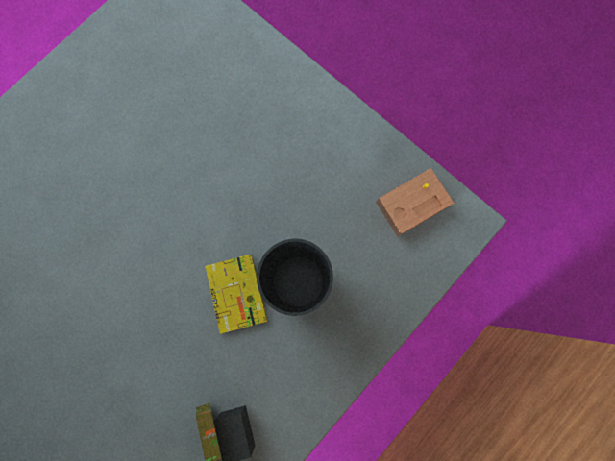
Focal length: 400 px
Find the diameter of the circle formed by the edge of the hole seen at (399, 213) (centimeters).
2
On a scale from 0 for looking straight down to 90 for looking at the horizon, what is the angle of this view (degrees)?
10
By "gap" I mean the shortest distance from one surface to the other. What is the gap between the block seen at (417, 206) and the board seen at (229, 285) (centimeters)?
22
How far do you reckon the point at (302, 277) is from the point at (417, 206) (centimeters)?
21
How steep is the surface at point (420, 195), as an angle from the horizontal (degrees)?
1
